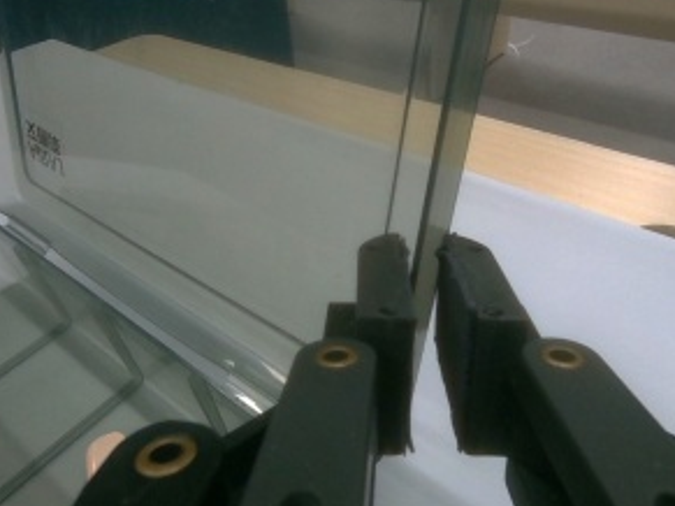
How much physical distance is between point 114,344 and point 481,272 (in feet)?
0.514

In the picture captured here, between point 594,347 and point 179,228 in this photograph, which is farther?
point 594,347

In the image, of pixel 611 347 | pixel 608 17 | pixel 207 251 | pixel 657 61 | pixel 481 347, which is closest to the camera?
pixel 481 347

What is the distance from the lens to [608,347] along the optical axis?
6.93 inches

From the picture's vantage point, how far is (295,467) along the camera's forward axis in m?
0.051

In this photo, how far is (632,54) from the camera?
6.354 feet

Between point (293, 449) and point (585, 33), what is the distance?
2.533 metres

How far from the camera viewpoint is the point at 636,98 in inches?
66.17

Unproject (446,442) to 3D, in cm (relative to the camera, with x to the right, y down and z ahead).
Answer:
(3.5, 6.0, 15.8)

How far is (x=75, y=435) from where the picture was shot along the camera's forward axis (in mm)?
173

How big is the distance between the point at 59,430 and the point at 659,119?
1.870m

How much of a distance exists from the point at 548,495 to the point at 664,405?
12.8 cm

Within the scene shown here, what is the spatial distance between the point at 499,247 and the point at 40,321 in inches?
7.71

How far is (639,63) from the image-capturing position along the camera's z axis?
6.158ft

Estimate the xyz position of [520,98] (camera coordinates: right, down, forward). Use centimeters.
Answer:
(65.9, -55.5, 175.8)

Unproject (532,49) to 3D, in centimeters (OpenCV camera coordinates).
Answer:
(82.3, -85.8, 205.5)

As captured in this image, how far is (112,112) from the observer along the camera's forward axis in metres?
0.165

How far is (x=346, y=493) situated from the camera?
0.048 meters

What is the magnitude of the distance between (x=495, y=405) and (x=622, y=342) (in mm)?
128

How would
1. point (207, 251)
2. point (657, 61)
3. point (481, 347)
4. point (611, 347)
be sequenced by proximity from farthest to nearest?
1. point (657, 61)
2. point (611, 347)
3. point (207, 251)
4. point (481, 347)

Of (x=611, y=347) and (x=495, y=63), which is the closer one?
(x=611, y=347)

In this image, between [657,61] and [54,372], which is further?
[657,61]

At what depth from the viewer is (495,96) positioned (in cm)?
178.6
